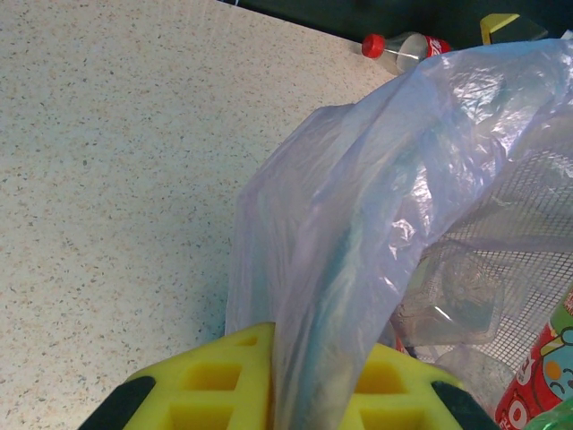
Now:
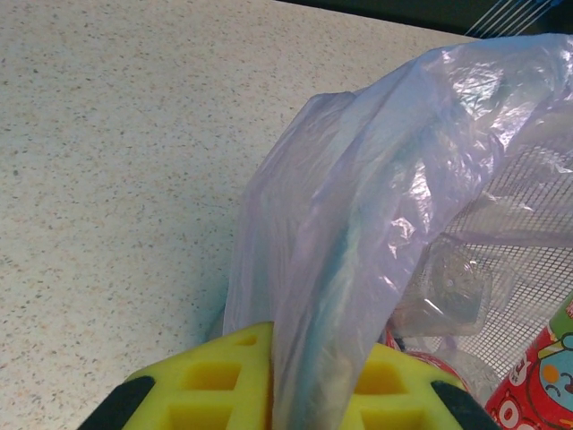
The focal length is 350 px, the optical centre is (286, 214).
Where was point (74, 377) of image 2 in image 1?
[118, 363]
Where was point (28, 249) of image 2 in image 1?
[88, 235]
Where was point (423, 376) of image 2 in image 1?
on the gripper
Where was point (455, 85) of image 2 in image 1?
moved
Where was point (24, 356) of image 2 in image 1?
[75, 336]
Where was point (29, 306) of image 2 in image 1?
[84, 289]
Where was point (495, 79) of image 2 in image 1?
moved
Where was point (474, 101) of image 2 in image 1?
moved
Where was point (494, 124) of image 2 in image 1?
moved
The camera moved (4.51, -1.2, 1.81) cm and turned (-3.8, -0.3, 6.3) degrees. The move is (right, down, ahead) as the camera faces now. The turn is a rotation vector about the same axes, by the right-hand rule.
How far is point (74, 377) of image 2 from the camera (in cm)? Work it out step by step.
Match in image 1: (118, 363)
Lens distortion: small
Without the rotation = (118, 363) rotated by (3.8, 0.3, -6.3) degrees = (140, 353)
Disparity in x = 140 − 74 = 66 px
Pixels from centre = 140 − 286 = -146 px
Depth = (focal length × move right − pixels from centre × move ahead) / disparity = (350 × 4.51 − (-146) × 1.81) / 66 = (1578.5 − (-264.26)) / 66 = 1842.76 / 66 = 27.9 cm
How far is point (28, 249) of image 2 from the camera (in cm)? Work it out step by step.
Match in image 1: (88, 235)
Lens distortion: small
Without the rotation = (88, 235) rotated by (3.8, 0.3, -6.3) degrees = (93, 233)
Disparity in x = 93 − 28 = 65 px
Pixels from centre = 93 − 286 = -193 px
Depth = (focal length × move right − pixels from centre × move ahead) / disparity = (350 × 4.51 − (-193) × 1.81) / 65 = (1578.5 − (-349.33)) / 65 = 1927.83 / 65 = 29.7 cm
